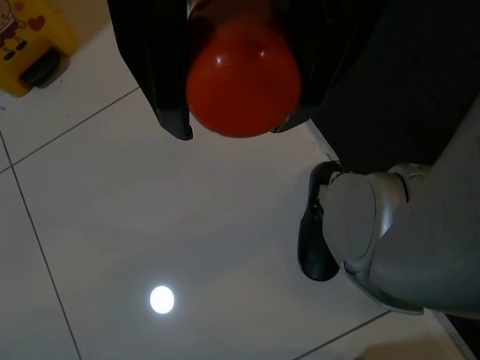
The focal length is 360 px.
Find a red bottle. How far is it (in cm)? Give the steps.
Position in the image: (244, 73)
Opposite edges: (190, 50), (291, 50)
Size in the image = 291 − 190 = 101 px
Physical size ≈ 2.0 cm
Distance from the camera = focal length × physical size ÷ size in the image = 360 × 2.0 ÷ 101 = 7.1 cm
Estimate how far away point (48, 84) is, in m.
0.700
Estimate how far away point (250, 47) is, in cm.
6.7
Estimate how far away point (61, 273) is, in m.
0.646
